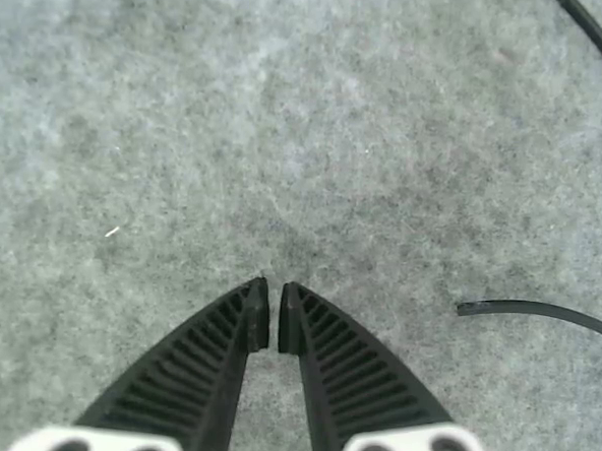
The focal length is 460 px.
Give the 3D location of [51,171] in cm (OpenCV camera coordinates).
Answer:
(-7.0, -1.5, 12.9)

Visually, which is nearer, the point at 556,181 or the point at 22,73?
the point at 22,73

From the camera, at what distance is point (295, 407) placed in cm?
14.7

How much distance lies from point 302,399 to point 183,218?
68mm

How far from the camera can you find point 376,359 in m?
0.10

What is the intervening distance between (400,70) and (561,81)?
0.196ft

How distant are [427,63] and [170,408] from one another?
0.12 metres

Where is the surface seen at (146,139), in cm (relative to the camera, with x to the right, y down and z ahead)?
(-4.5, -2.5, 13.3)

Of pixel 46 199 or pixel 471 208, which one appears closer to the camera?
pixel 46 199

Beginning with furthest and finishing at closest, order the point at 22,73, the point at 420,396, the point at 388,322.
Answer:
the point at 388,322 → the point at 22,73 → the point at 420,396

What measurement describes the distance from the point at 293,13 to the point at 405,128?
1.96 inches

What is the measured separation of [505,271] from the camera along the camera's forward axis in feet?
0.53

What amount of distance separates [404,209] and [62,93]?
4.23 inches

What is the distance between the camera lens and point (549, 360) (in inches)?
6.54

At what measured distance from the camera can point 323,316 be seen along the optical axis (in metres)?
0.11

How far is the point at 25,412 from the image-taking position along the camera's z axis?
12.7 centimetres

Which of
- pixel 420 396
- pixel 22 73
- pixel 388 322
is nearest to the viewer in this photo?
pixel 420 396

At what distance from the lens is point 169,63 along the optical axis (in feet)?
0.43

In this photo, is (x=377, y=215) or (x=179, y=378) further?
(x=377, y=215)

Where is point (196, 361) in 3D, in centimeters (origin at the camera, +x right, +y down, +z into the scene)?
(-2.2, 2.8, 9.7)

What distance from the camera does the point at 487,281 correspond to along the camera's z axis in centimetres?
15.9

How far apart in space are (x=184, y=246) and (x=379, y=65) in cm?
8.3

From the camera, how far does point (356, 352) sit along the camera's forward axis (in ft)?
0.34
